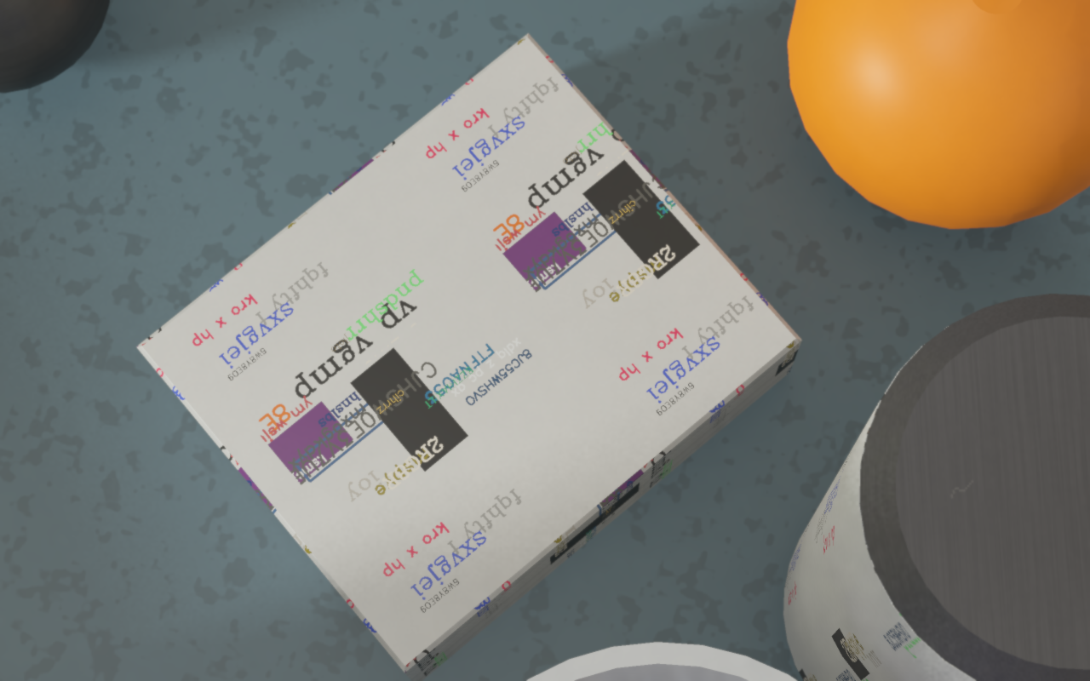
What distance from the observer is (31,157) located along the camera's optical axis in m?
0.456

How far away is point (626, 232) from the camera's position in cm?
42.2

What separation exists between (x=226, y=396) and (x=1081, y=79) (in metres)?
0.154

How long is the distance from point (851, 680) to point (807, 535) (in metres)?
0.028

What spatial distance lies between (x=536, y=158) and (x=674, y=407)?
51 mm

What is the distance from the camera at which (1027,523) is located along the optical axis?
302mm

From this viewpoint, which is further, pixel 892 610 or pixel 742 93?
pixel 742 93

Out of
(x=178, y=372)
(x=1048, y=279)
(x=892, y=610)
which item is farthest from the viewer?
(x=1048, y=279)

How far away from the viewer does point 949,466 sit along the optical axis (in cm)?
30.4

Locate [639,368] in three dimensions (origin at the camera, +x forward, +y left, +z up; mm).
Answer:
(416, -16, -5)

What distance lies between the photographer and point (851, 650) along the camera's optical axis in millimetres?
356

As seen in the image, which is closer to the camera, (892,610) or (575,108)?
(892,610)

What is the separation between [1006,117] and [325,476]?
13.0cm

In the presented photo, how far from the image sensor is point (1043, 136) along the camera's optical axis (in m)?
0.402

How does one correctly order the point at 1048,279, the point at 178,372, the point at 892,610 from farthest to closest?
the point at 1048,279 → the point at 178,372 → the point at 892,610

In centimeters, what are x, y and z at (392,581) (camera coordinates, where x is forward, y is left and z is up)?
(40.9, 2.6, -4.1)

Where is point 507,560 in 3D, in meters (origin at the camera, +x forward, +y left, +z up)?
(0.409, 0.006, -0.037)

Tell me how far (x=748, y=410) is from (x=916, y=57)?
0.255ft

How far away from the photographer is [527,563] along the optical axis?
0.409 metres

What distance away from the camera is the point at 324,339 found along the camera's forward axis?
0.418 meters

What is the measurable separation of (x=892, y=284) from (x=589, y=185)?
64 millimetres

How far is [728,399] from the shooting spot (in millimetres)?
415

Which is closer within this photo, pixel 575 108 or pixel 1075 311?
pixel 1075 311
